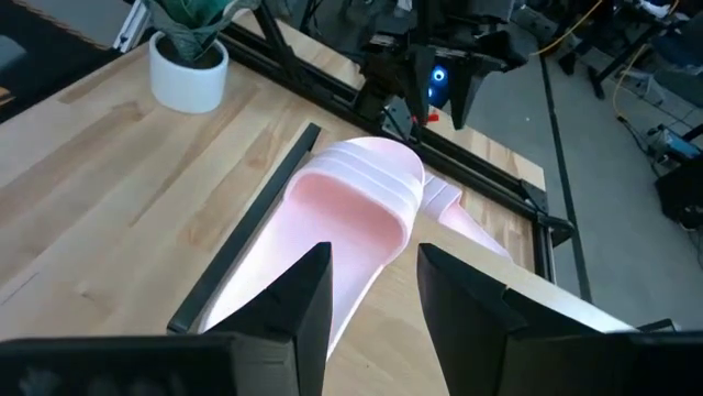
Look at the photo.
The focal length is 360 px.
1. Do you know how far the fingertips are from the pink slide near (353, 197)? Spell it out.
Fifteen centimetres.
